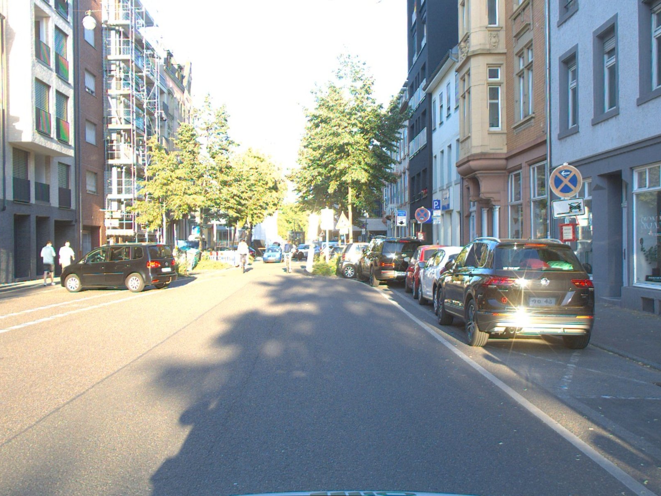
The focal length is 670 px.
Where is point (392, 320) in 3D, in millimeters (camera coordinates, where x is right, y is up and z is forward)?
(1291, -1440, 13992)

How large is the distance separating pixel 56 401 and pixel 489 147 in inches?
800

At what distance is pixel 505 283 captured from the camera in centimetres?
971

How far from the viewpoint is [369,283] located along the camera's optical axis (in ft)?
86.4

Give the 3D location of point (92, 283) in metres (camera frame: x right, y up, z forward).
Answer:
(-8.40, -1.19, 23.53)

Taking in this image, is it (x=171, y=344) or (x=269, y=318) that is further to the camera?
(x=269, y=318)

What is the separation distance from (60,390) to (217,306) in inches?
391

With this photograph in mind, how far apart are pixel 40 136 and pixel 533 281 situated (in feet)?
84.0

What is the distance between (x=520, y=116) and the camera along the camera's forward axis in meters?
23.3

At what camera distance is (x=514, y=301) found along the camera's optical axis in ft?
32.0

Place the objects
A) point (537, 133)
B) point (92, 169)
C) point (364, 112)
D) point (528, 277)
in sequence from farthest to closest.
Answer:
point (92, 169) > point (364, 112) > point (537, 133) > point (528, 277)

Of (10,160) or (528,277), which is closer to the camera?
(528,277)

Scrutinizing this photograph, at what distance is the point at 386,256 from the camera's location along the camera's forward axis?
23102 mm

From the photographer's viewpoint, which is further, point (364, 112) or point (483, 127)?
point (364, 112)

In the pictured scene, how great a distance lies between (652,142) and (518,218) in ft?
35.8

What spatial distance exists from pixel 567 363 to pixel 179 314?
9111 millimetres

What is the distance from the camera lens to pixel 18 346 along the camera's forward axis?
10954 millimetres

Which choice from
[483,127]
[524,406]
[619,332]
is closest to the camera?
[524,406]

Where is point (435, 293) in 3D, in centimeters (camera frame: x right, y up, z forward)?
(240, -99, 1526)

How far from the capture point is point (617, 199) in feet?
54.1

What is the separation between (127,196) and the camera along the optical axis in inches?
1583

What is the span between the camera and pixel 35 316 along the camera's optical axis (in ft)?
53.2

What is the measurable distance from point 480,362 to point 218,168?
3556 cm
